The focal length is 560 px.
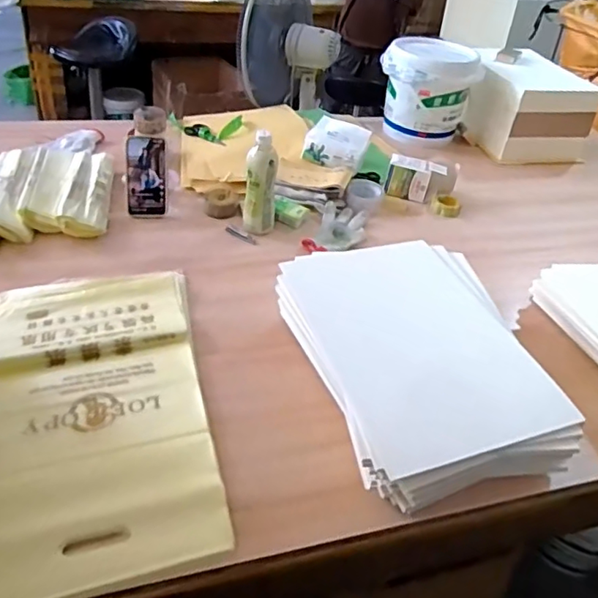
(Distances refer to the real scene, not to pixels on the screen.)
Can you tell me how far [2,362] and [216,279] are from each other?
0.37 meters

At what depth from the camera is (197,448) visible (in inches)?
29.40

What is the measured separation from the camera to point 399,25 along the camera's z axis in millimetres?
2305

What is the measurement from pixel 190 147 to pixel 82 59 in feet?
4.04

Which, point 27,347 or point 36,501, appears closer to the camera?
point 36,501

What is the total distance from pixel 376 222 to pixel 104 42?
5.608ft

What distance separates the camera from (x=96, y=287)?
3.041ft

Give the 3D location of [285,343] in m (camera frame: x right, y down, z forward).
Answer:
(-0.021, 0.064, 0.904)

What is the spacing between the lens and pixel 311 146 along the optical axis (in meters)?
1.29

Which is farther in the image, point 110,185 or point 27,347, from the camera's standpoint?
point 110,185

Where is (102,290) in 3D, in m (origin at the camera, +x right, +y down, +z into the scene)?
(-0.323, -0.020, 0.924)

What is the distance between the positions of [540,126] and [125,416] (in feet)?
4.10

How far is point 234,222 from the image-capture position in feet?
3.77

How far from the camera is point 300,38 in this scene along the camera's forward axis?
1.48 metres

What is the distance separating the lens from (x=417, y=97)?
1388 mm

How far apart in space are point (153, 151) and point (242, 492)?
2.210 feet

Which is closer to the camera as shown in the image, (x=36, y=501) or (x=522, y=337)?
(x=36, y=501)

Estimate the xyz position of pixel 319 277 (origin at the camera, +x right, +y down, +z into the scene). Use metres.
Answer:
(0.032, -0.039, 0.863)

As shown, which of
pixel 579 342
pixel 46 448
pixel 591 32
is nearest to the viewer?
pixel 46 448

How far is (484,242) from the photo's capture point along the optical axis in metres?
1.20

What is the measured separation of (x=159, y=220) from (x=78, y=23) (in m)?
1.76

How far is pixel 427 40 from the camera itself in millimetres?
1446

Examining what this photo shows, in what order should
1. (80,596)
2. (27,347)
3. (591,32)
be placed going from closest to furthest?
1. (80,596)
2. (27,347)
3. (591,32)
